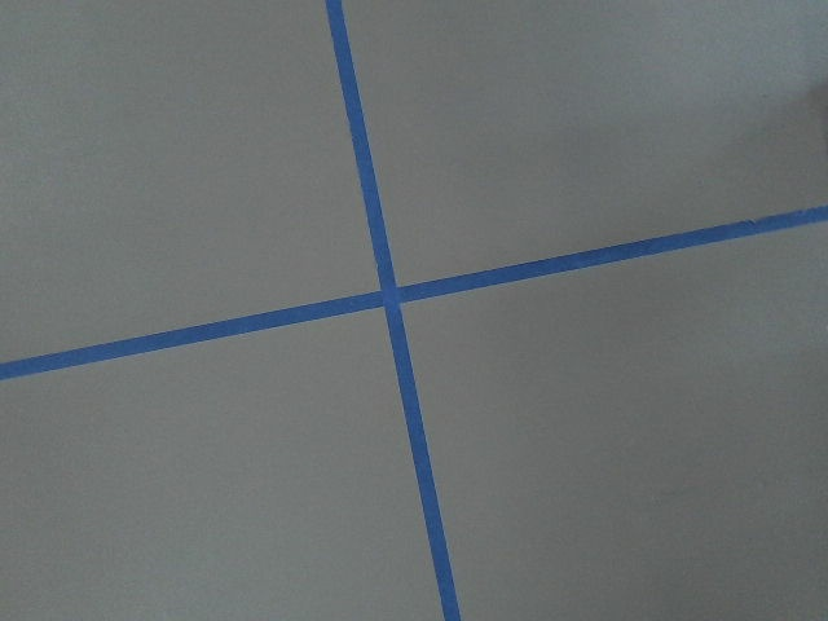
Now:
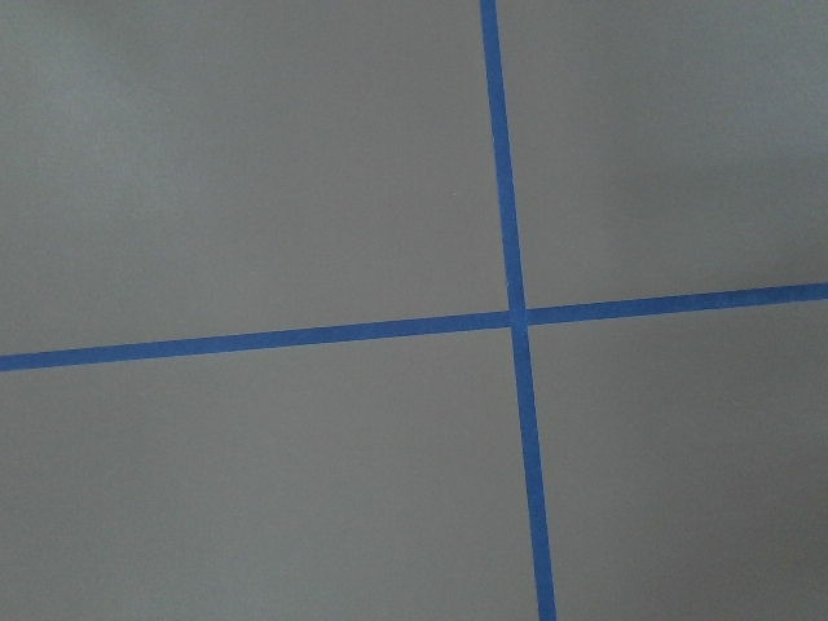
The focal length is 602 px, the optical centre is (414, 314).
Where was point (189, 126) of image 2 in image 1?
[41, 135]
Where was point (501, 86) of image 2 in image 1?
[352, 71]
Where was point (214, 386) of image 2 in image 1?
[98, 395]
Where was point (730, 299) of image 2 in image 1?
[584, 259]
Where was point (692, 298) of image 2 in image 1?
[550, 261]
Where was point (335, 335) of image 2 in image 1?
[214, 332]
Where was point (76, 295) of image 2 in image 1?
out of view
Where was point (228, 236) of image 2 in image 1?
[94, 244]
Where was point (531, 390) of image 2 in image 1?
[409, 364]
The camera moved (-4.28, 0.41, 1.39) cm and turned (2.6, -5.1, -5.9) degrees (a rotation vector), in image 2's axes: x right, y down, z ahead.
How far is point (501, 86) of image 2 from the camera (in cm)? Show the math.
Same point in image 1: (352, 71)
Lens distortion: small
Without the rotation = (352, 71) rotated by (-2.6, 5.1, 5.9) degrees = (430, 101)
Disparity in x = 430 - 501 = -71 px
Pixels from centre = 430 - 414 = 16 px
Depth = (focal length * move right - pixels from centre * move ahead) / disparity = (602 * (-4.28) - 16 * 1.39) / (-71) = (-2576.56 - 22.24) / (-71) = -2598.8 / (-71) = 36.6 cm
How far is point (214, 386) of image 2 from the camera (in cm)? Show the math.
Same point in image 1: (98, 395)
Lens distortion: small
Without the rotation = (98, 395) rotated by (-2.6, 5.1, 5.9) degrees = (154, 390)
Disparity in x = 154 - 214 = -60 px
Pixels from centre = 154 - 414 = -260 px
Depth = (focal length * move right - pixels from centre * move ahead) / disparity = (602 * (-4.28) - (-260) * 1.39) / (-60) = (-2576.56 - (-361.4)) / (-60) = -2215.16 / (-60) = 36.9 cm
